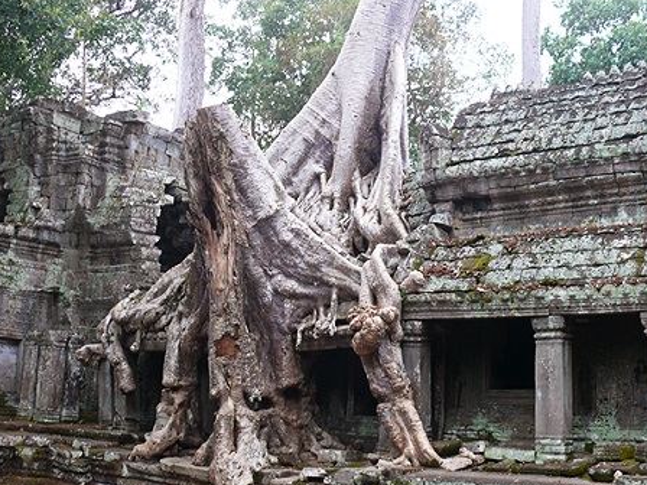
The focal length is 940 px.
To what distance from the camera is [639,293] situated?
8.55 meters

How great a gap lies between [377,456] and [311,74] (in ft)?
51.3

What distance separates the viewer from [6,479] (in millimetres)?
12270

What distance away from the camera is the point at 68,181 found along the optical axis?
1729cm

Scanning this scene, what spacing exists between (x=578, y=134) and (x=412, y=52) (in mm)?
13783

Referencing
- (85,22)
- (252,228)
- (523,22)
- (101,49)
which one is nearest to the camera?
(252,228)

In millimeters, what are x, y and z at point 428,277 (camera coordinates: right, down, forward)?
(1115, 377, 10056)

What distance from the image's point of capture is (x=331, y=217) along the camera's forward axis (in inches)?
523

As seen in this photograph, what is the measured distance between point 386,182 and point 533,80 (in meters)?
8.79

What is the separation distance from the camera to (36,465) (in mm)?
12349

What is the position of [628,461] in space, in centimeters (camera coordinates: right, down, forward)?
(266, 191, 828)

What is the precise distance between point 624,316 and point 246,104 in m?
17.1

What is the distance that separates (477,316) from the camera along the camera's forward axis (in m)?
9.49

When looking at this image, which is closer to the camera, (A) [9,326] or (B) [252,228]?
(B) [252,228]

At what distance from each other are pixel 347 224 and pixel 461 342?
3.01 m

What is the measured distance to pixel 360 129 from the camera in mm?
14596

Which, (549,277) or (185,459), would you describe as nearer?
(549,277)

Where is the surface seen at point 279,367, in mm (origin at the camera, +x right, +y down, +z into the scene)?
(-513, 1453, 10929)

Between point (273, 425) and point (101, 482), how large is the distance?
2.48 m

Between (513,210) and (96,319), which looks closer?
(513,210)

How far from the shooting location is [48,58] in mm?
15330

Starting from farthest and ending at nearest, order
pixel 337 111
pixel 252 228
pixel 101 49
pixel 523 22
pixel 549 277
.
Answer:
pixel 101 49
pixel 523 22
pixel 337 111
pixel 252 228
pixel 549 277

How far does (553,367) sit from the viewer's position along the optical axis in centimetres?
905
